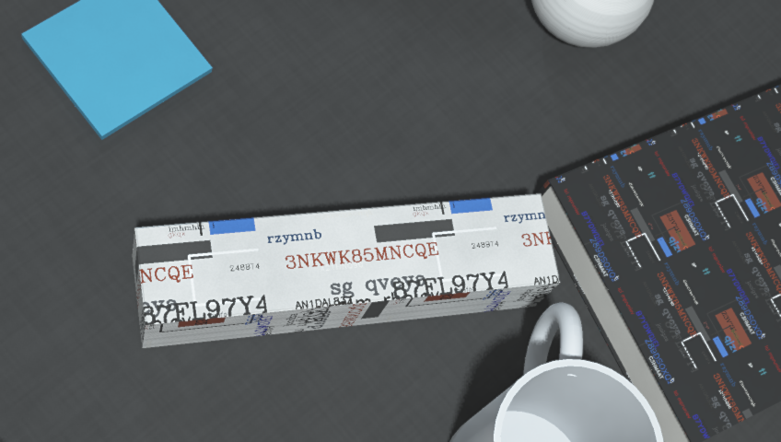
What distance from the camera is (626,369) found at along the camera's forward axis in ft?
2.164

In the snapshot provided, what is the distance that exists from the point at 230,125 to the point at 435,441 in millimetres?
187

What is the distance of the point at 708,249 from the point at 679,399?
0.081m

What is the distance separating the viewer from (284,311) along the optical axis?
59.5 centimetres

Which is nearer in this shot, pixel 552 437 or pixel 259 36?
pixel 552 437

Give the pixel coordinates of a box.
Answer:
(340, 268)

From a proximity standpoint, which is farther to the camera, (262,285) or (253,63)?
(253,63)

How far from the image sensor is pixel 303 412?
2.034ft

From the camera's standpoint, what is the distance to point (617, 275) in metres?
0.646

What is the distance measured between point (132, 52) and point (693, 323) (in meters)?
0.309

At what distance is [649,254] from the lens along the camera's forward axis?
654 mm

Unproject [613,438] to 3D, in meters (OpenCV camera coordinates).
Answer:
(0.101, 0.098, 0.595)

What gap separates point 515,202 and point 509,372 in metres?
0.084

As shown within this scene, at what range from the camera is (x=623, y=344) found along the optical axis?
654 mm

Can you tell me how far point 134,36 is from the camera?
665mm

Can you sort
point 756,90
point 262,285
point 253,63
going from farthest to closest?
point 756,90 > point 253,63 > point 262,285

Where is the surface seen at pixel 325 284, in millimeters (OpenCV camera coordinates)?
(-30, 29, 602)

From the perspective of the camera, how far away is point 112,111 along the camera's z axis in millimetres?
648
